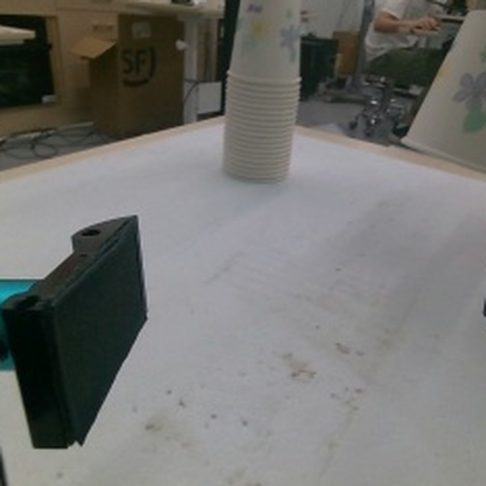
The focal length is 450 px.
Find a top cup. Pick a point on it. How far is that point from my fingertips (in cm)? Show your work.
Where the fingertips would meet: pixel (313, 267), depth ≈ 11.4 cm
Top cup: pixel (267, 44), depth ≈ 40.1 cm
Ahead = object depth - fingertip depth = 40.1 - 11.4 = 28.7 cm
Right of the fingertips ≈ -1.6 cm
Down from the fingertips ≈ -18.0 cm
Distance = √(ahead² + right² + down²) = √(28.7² + (-1.6)² + (-18.0)²) = 33.9 cm
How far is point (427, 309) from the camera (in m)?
0.291
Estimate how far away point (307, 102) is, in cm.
367.0
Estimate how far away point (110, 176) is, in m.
0.435
